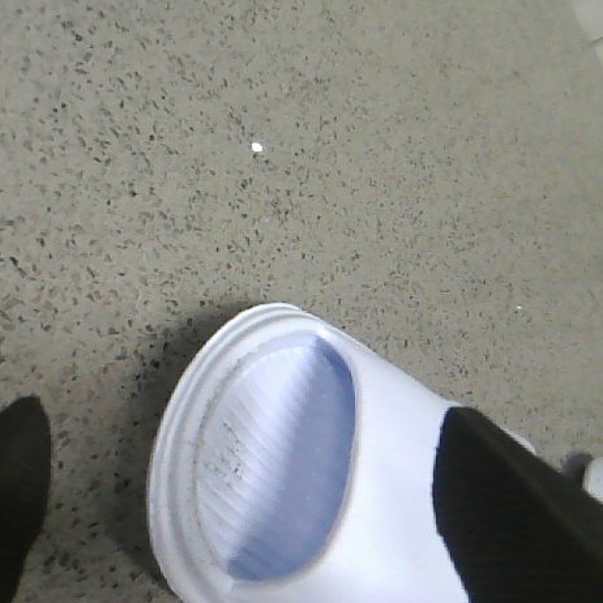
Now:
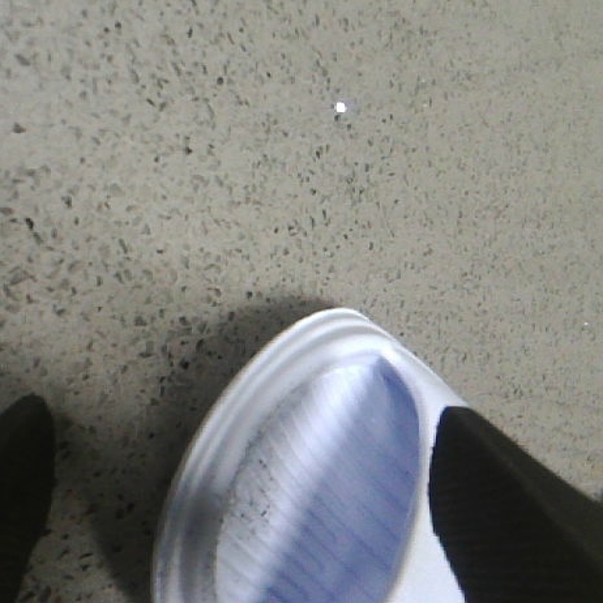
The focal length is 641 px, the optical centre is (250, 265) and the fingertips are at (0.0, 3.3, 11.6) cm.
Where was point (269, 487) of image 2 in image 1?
[237, 448]
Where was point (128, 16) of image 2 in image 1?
[71, 98]
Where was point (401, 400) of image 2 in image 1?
[346, 376]
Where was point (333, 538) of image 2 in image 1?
[299, 492]
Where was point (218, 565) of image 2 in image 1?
[201, 508]
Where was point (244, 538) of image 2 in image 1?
[221, 489]
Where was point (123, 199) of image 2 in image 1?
[85, 235]
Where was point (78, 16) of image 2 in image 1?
[32, 102]
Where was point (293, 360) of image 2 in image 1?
[236, 343]
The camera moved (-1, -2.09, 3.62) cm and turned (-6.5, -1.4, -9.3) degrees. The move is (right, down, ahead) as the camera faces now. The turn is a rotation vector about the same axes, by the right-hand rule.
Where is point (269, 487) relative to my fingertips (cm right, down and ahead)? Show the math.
Match in image 1: (237, 448)
Lens distortion: small
Without the rotation = (237, 448) rotated by (6.5, 1.4, 9.3) degrees = (230, 369)
Parallax in y = 369 - 487 = -118 px
Pixels from centre = 369 - 265 = 104 px
Depth = (focal length * move down - pixels from centre * move ahead) / parallax = (641 * (-2.09) - 104 * 3.62) / (-118) = (-1339.69 - 376.48) / (-118) = -1716.17 / (-118) = 14.5 cm
Right of the camera = (x - centre x) * depth / focal length = (269 - 250) * 14.5 / 641 = 0.4 cm
Down from the camera = (y - centre y) * depth / focal length = (487 - 265) * 14.5 / 641 = 5.0 cm
Offset = (right, down, depth) - fingertips = (0.4, 5.0, 14.5) - (0.0, 3.3, 11.6) = (0.4, 1.7, 2.9) cm
Between the fingers? no
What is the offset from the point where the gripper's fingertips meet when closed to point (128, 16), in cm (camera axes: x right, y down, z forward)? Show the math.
Match in image 1: (71, 98)
Lens distortion: small
Without the rotation = (71, 98) rotated by (6.5, 1.4, 9.3) degrees = (117, -8)
Parallax in y = -8 - 16 = -24 px
Pixels from centre = -8 - 265 = -273 px
Depth = (focal length * move down - pixels from centre * move ahead) / parallax = (641 * (-2.09) - (-273) * 3.62) / (-24) = (-1339.69 - (-988.26)) / (-24) = -351.43 / (-24) = 14.6 cm
Right of the camera = (x - centre x) * depth / focal length = (128 - 250) * 14.6 / 641 = -2.8 cm
Down from the camera = (y - centre y) * depth / focal length = (16 - 265) * 14.6 / 641 = -5.7 cm
Offset = (right, down, depth) - fingertips = (-2.8, -5.7, 14.6) - (0.0, 3.3, 11.6) = (-2.8, -9.0, 3.0) cm
Between the fingers? no
